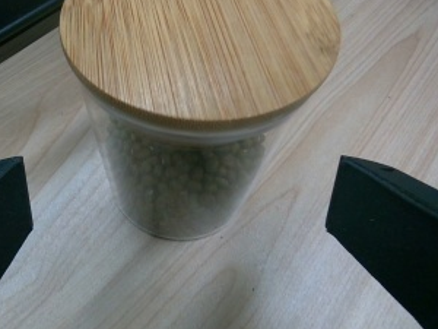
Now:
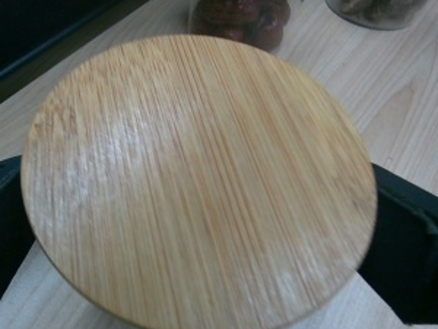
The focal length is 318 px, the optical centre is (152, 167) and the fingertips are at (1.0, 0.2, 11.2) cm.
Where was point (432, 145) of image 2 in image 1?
[432, 86]
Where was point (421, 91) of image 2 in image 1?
[426, 39]
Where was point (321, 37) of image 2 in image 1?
out of view
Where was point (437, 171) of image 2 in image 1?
[433, 109]
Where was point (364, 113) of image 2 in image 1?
[367, 57]
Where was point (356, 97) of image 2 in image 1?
[361, 44]
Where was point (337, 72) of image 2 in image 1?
[345, 22]
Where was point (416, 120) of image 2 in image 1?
[419, 64]
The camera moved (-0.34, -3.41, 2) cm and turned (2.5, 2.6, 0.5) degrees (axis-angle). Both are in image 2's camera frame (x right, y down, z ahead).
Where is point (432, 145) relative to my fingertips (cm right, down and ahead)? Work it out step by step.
In image 1: (432, 86)
Lens distortion: small
Corrected for the turn = (432, 86) rotated by (-2.5, -2.6, -0.5) degrees = (404, 101)
Disparity in y = 101 - 145 = -44 px
Pixels from centre = 101 - 167 = -66 px
Depth = (focal length × move down - pixels from centre × move ahead) / disparity = (318 × (-3.41) - (-66) × 2) / (-44) = (-1084.38 - (-132)) / (-44) = -952.38 / (-44) = 21.6 cm
Right of the camera ≈ 19.3 cm
Down from the camera ≈ -1.5 cm
From the fingertips = (right, down, depth) - fingertips = (19.3, -1.5, 21.6) - (1.0, 0.2, 11.2) = (18.3, -1.7, 10.4) cm
Between the fingers? no
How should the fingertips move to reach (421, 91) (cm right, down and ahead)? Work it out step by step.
In image 1: (426, 39)
Lens distortion: small
Corrected for the turn = (426, 39) rotated by (-2.5, -2.6, -0.5) degrees = (397, 57)
Disparity in y = 57 - 91 = -34 px
Pixels from centre = 57 - 167 = -110 px
Depth = (focal length × move down - pixels from centre × move ahead) / disparity = (318 × (-3.41) - (-110) × 2) / (-34) = (-1084.38 - (-220)) / (-34) = -864.38 / (-34) = 25.4 cm
Right of the camera ≈ 21.8 cm
Down from the camera ≈ -6.1 cm
From the fingertips = (right, down, depth) - fingertips = (21.8, -6.1, 25.4) - (1.0, 0.2, 11.2) = (20.8, -6.3, 14.2) cm
Between the fingers? no
